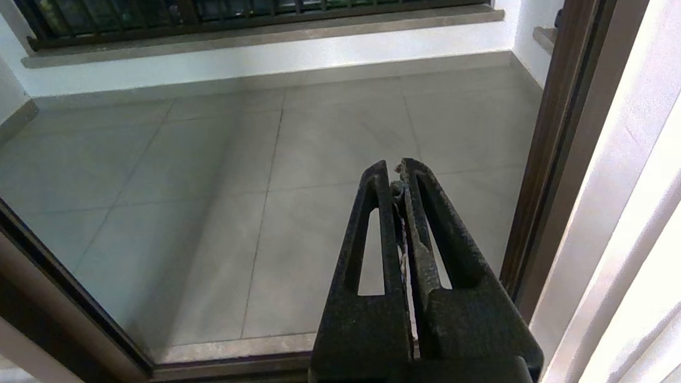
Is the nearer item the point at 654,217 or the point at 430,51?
the point at 654,217

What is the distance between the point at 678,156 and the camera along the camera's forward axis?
1.219 feet

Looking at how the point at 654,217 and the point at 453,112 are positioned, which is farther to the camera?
the point at 453,112

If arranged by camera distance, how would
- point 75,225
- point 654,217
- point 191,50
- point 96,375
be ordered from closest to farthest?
point 654,217, point 96,375, point 75,225, point 191,50

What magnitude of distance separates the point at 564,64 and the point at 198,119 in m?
1.581

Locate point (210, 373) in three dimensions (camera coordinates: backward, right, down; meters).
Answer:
(-1.057, -0.334, 0.472)

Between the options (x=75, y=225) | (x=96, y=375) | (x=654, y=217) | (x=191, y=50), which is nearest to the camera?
(x=654, y=217)

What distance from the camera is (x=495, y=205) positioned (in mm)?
1266

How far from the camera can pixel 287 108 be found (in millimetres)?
1735

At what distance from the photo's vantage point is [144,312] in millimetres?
1178

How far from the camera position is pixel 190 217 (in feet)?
4.591

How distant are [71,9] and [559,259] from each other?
2.505m

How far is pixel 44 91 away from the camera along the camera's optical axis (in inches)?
84.56

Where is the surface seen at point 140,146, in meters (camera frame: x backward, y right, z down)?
(-1.717, -0.835, -0.192)

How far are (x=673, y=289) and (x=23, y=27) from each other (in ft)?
9.091

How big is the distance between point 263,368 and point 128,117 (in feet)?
4.544

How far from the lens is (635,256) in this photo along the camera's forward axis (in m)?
0.452

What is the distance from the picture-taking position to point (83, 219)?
57.62 inches

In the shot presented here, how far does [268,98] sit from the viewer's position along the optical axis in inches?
71.11

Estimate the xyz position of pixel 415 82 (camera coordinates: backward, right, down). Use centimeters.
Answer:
(-174.3, 33.3, -48.3)

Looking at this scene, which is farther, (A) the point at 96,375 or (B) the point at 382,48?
(B) the point at 382,48

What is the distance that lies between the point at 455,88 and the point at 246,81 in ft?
3.300

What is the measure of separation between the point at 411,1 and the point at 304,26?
22.21 inches
